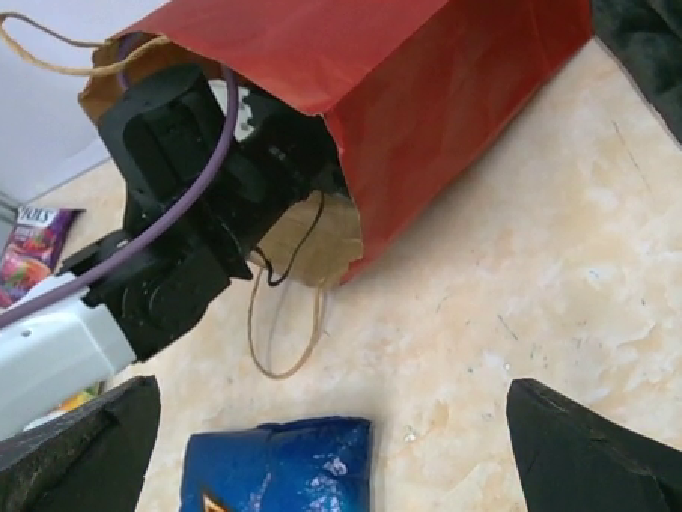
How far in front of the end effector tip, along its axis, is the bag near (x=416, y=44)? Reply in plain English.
23.2 centimeters or so.

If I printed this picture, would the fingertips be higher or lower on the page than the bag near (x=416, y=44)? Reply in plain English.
The fingertips are lower in the picture.

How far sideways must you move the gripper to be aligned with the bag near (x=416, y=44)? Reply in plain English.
Should be 4.2 centimeters to the right.

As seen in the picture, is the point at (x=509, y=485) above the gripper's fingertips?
No.

